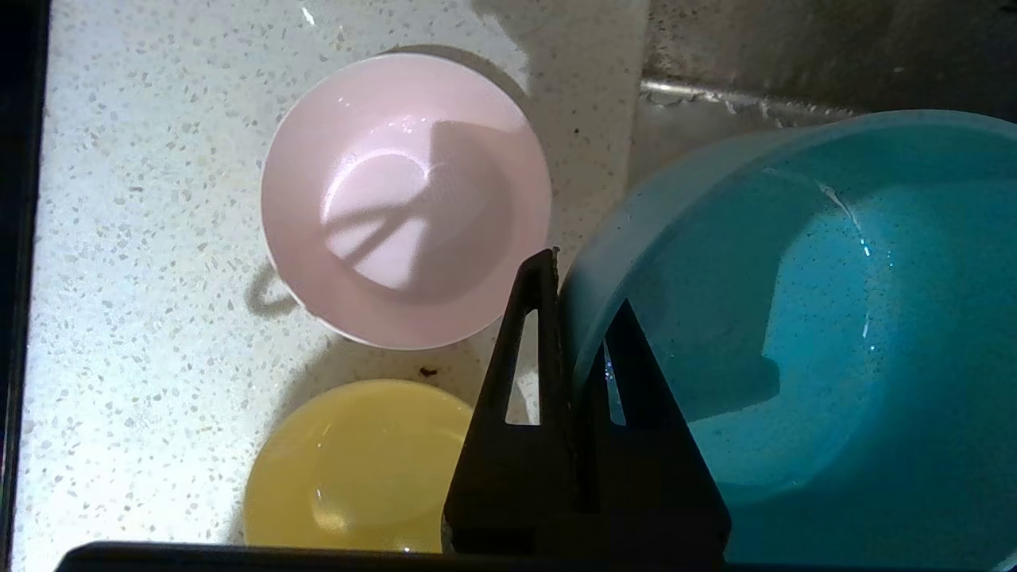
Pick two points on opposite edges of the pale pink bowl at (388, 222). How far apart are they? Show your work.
True size ≈ 12.1 cm
Endpoints: (326, 323), (480, 75)
Apparent size = √((480 − 326)² + (323 − 75)²) = 292 px
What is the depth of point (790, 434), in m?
0.159
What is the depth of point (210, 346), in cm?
23.8
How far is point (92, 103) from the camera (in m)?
0.222
